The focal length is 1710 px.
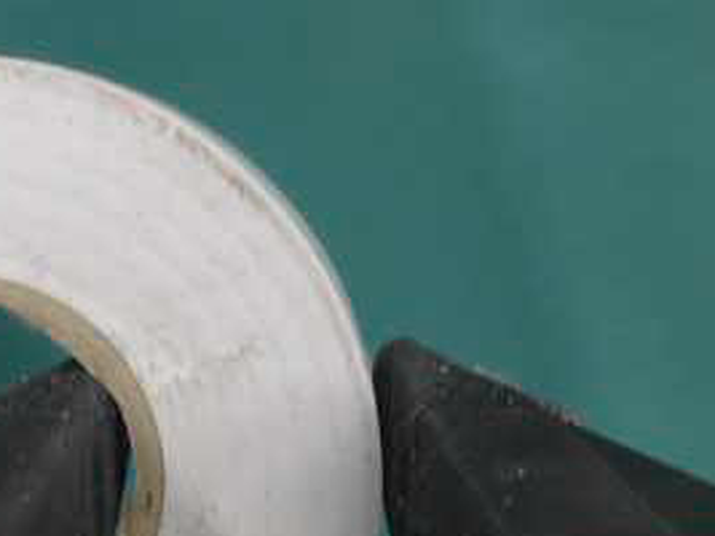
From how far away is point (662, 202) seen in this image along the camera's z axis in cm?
21.8

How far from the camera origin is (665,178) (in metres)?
0.218

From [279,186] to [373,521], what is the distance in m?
0.084

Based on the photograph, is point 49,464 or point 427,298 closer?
point 49,464

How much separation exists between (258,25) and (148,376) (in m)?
0.091

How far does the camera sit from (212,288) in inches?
5.31

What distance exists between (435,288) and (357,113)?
2.4 centimetres

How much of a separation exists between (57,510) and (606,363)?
111mm

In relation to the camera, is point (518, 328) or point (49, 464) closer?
point (49, 464)

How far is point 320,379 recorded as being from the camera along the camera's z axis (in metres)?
0.137

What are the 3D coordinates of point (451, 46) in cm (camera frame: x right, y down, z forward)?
(1.2, -2.8, 21.8)

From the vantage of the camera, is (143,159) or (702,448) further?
(702,448)

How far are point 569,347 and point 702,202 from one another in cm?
2.4

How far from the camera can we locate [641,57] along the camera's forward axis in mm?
218

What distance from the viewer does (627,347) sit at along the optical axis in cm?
21.8

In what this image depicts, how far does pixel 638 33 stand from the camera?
8.58 inches

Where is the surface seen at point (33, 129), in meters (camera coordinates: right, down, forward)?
(-0.025, -0.011, 0.132)

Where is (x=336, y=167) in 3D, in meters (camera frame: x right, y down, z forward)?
(-0.003, -0.013, 0.217)

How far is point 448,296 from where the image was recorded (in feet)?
0.714

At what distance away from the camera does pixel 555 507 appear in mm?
114
